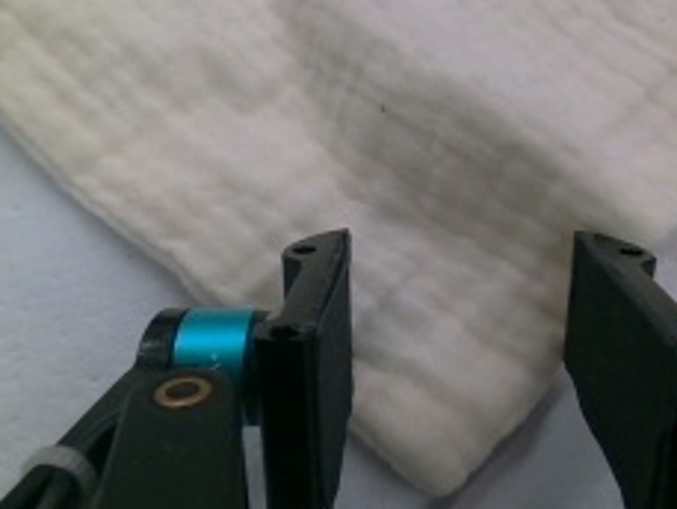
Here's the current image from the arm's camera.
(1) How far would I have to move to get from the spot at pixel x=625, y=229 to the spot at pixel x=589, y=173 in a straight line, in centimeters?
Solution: 1.2
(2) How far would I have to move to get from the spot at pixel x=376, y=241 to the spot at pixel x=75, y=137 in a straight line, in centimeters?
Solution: 5.4
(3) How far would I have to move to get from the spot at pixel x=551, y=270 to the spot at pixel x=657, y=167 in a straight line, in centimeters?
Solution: 4.7
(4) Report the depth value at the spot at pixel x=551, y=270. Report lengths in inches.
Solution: 4.0
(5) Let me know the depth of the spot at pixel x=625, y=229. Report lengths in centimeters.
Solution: 10.4
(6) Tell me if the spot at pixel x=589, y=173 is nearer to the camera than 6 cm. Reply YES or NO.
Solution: NO.
